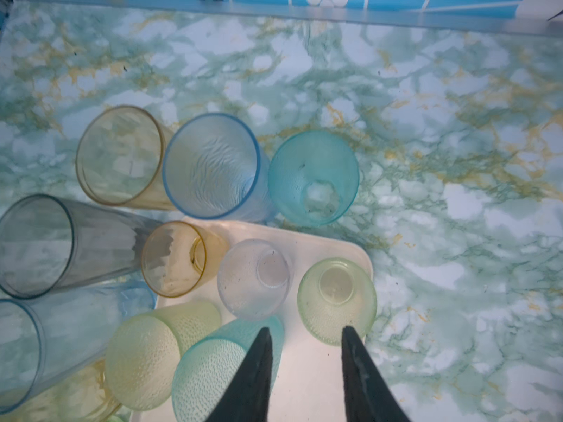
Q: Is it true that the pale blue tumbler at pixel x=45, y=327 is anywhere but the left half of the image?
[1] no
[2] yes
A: 1
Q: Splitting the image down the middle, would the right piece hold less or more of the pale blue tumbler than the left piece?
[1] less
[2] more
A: 1
